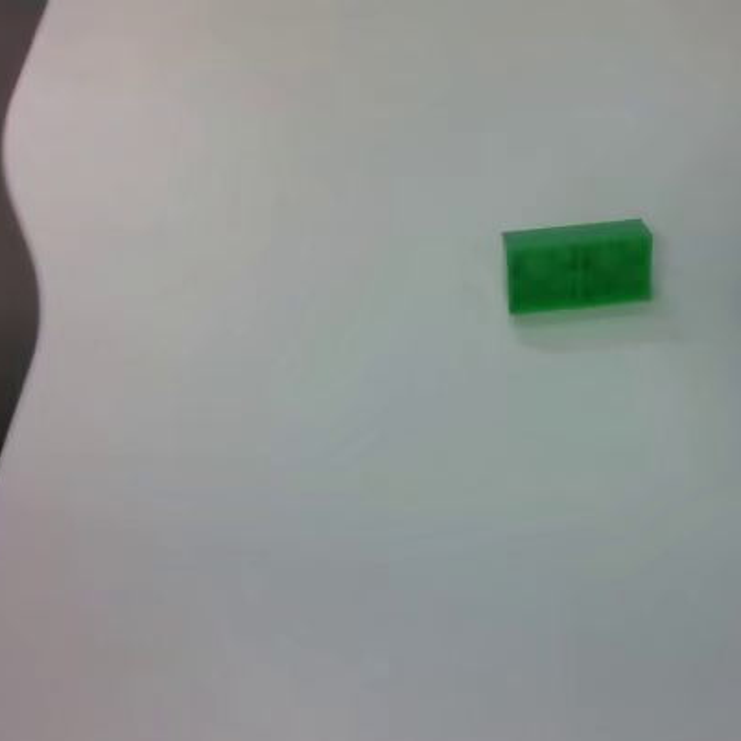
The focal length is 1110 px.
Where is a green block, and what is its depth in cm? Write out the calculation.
Location: (587, 266)
Opposite edges: (507, 274), (650, 259)
Apparent span = sqrt((650 - 507)**2 + (274 - 259)**2) = 144 px
Real span ~ 3.1 cm
Depth = focal length * real span / apparent span = 1110 * 3.1 / 144 = 23.9 cm
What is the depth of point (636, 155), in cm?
26.0
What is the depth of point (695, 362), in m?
0.24
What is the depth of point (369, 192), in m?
0.25
